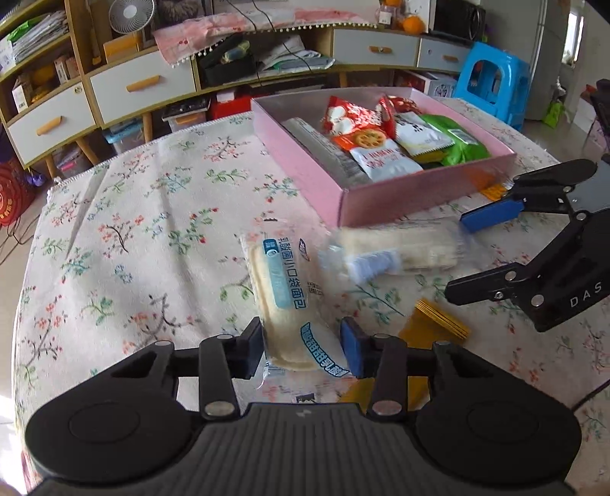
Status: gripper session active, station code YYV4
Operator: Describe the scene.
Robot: A black gripper holds its fingers around a wrapped snack on a floral cloth, with another clear packet and a gold packet nearby. Behind them is a pink box of colourful packets, and a second black robot gripper reaches in from the right. Cabinets with white drawers and a blue plastic stool are in the background.
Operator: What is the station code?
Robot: YYV4
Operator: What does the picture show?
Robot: Black robot grippers are working around packaged snacks and a pink open box on a flower-patterned cloth.
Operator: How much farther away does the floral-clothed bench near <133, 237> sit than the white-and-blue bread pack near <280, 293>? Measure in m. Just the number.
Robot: 0.068
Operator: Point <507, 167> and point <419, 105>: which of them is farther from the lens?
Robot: point <419, 105>
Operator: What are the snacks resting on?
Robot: A white cloth with a floral pattern.
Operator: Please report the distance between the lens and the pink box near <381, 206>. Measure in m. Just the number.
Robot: 0.197
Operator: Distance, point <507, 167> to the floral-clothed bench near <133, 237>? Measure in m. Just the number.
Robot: 0.388
